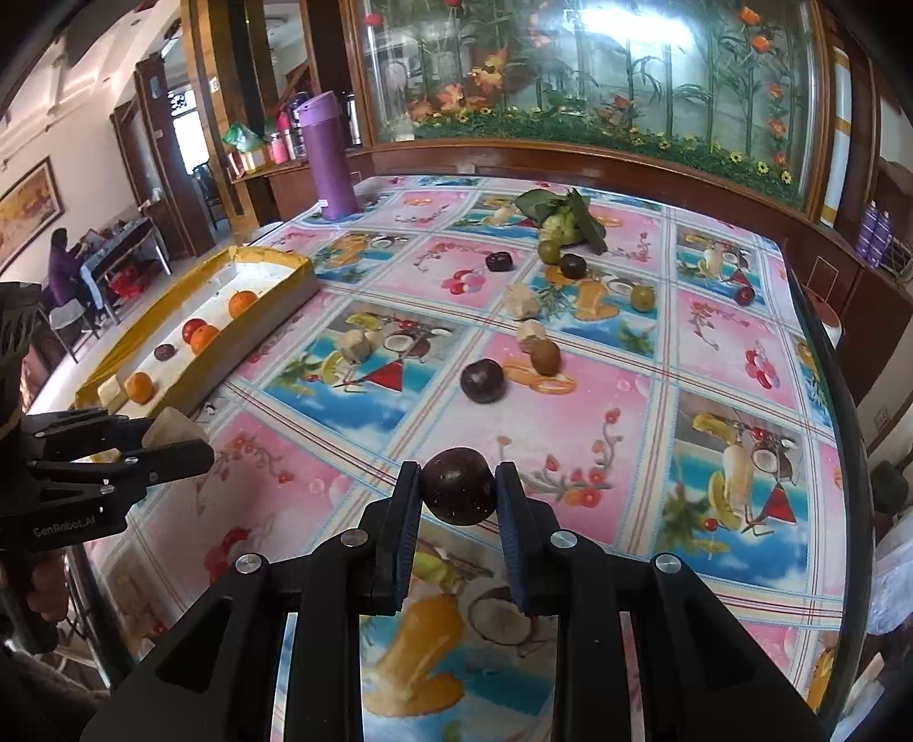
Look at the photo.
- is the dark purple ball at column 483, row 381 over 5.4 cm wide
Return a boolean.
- false
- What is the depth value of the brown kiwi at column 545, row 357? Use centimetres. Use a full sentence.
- The brown kiwi at column 545, row 357 lies at roughly 22.1 cm from the camera.
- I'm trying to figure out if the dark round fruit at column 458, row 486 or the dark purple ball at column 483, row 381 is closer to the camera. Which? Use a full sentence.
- Between the dark round fruit at column 458, row 486 and the dark purple ball at column 483, row 381, the one that comes first in depth is the dark round fruit.
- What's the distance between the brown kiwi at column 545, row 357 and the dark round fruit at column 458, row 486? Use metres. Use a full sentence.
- The estimated distance from the dark round fruit at column 458, row 486 to the brown kiwi at column 545, row 357 is 0.136 m.
